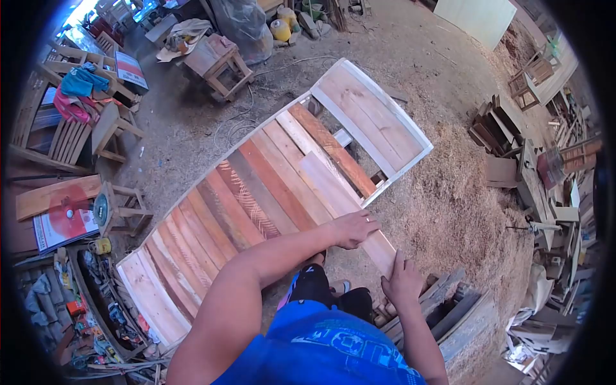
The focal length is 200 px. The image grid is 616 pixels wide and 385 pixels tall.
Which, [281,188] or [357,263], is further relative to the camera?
[357,263]

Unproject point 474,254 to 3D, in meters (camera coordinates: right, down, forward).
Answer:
(1.120, 0.400, 0.927)

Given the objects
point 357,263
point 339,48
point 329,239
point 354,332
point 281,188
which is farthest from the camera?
point 339,48

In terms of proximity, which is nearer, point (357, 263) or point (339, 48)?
point (357, 263)

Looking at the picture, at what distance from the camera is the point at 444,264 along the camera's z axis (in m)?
1.056

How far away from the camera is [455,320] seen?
499 mm

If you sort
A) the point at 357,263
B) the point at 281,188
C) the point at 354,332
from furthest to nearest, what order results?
the point at 357,263
the point at 281,188
the point at 354,332

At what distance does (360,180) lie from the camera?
33.48 inches

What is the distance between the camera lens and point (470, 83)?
142.6cm

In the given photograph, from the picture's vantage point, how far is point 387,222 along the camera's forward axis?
124.0 centimetres

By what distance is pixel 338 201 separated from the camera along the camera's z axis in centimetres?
60.9

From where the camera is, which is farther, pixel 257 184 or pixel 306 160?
pixel 257 184

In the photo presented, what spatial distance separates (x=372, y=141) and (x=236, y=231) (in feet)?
2.430

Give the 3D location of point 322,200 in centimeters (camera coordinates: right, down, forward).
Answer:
(6.5, 2.2, 86.1)

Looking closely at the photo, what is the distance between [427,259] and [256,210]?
115.1 centimetres

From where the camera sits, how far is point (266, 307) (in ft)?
3.834

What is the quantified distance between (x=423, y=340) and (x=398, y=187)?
43.15 inches

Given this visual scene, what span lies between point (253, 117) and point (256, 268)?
1.292 meters

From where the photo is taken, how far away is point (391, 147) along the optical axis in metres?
0.807

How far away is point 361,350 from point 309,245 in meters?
0.246

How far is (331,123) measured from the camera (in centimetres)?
130.7

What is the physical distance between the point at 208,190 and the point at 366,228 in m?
0.745

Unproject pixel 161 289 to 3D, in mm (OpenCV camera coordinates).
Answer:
(-863, 559, 829)
